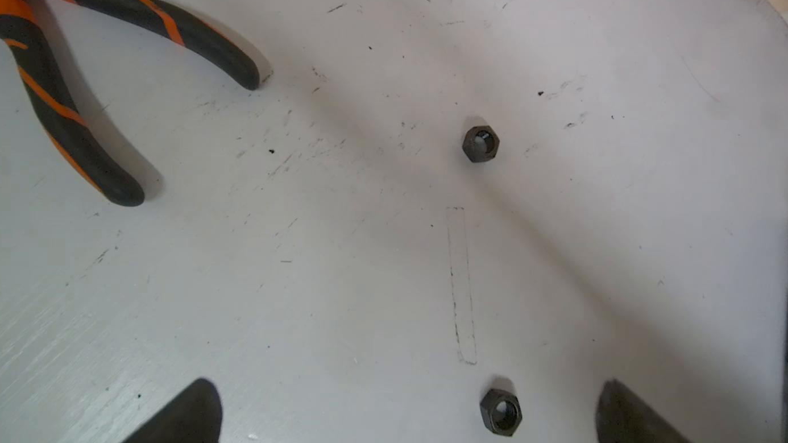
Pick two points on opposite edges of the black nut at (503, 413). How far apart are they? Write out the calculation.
Physical size ≈ 2.5 cm
Opposite edges: (481, 400), (519, 423)
Size in the image = √((519 − 481)² + (423 − 400)²) = 44 px
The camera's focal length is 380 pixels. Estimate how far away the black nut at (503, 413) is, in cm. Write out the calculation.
Distance = focal length × physical size / size in the image = 380 × 2.5 / 44 = 21.6 cm
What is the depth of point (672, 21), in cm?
33.6
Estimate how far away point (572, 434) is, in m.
0.241
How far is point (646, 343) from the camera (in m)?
0.269
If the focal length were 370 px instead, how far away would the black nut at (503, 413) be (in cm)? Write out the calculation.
Distance = focal length × physical size / size in the image = 370 × 2.5 / 44 = 21.0 cm
